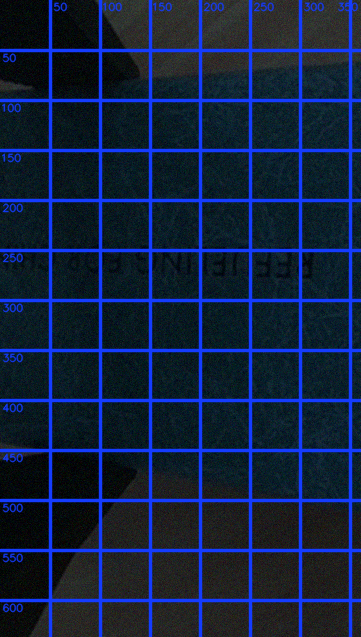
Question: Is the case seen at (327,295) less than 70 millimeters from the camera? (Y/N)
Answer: N.

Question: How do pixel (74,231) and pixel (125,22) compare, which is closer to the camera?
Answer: Pixel (74,231).

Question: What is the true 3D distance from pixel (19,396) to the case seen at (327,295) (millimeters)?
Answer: 58 millimeters.

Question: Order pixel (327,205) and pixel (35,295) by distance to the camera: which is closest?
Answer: Pixel (327,205).

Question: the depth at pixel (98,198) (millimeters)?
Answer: 132 millimeters.

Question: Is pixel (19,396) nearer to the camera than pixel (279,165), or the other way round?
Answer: Pixel (279,165).

